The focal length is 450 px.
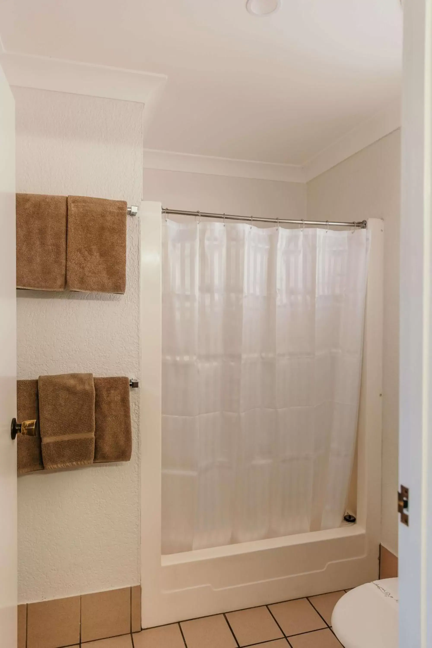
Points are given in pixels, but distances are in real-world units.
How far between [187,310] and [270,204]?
138cm

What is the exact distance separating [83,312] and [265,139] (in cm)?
145

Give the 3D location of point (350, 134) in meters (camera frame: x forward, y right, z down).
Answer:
(2.43, 0.73, -1.02)

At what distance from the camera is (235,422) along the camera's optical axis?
2053 millimetres

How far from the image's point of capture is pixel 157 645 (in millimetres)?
1791

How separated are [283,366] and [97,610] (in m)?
1.28

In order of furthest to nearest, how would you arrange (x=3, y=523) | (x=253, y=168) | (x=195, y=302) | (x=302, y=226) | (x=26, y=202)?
(x=253, y=168) → (x=302, y=226) → (x=195, y=302) → (x=26, y=202) → (x=3, y=523)

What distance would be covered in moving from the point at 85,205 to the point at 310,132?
53.4 inches

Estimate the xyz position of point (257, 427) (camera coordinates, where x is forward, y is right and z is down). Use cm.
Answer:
(209, 19, 48)

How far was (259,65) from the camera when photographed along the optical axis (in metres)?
1.75

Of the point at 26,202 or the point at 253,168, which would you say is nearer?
the point at 26,202

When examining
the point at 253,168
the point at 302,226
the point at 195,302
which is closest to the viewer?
the point at 195,302

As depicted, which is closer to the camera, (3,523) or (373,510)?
(3,523)

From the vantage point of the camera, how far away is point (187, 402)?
6.46 feet

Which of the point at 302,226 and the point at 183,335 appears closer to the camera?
the point at 183,335

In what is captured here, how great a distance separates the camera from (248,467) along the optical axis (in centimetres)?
209

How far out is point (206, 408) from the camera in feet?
6.59

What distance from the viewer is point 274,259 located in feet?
6.79

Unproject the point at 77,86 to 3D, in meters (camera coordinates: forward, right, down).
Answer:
(1.79, -0.55, -0.94)

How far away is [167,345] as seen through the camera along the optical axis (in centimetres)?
195

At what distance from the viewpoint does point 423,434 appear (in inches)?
28.5

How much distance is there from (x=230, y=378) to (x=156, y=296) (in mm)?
504

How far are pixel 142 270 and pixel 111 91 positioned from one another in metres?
0.73
